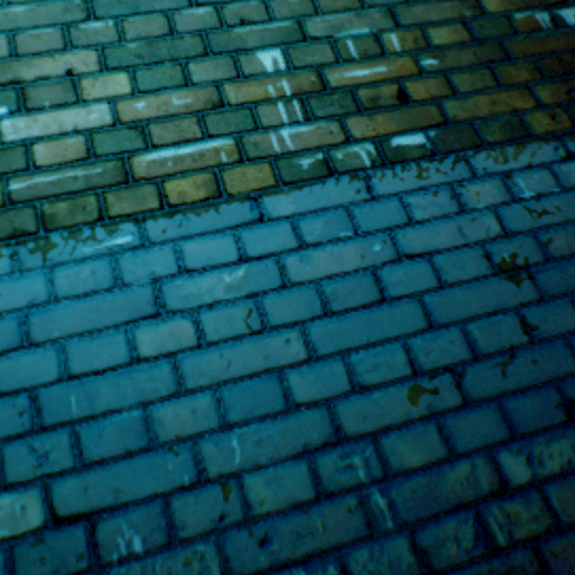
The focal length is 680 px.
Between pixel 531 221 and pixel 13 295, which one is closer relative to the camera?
pixel 13 295

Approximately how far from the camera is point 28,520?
139cm

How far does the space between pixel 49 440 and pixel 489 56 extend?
65.8 inches

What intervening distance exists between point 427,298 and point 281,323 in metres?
0.38

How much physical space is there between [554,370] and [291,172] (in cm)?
79

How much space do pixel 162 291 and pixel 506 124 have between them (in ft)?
3.72

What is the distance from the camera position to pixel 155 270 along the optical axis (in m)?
1.64

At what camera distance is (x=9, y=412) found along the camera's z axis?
4.79 ft

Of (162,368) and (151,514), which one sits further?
(162,368)

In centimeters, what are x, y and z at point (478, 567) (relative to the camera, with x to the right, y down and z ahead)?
(37, 54, 153)

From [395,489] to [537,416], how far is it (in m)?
0.39

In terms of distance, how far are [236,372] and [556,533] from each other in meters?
0.74

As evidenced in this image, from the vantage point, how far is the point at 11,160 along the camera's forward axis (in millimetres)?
1671

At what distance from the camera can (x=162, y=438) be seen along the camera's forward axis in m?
1.50

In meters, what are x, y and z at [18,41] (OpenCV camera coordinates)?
(-0.77, -0.70, 1.78)

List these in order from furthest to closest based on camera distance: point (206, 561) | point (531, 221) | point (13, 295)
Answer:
point (531, 221), point (13, 295), point (206, 561)

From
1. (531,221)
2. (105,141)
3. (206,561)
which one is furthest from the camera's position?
(531,221)

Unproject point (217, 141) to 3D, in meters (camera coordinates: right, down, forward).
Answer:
(-0.20, -0.41, 1.81)

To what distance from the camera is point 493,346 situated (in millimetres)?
1733

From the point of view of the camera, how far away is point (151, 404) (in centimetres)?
152

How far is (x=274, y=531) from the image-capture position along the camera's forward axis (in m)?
1.48

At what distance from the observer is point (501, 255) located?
184 cm

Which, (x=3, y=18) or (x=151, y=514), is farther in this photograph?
(x=3, y=18)
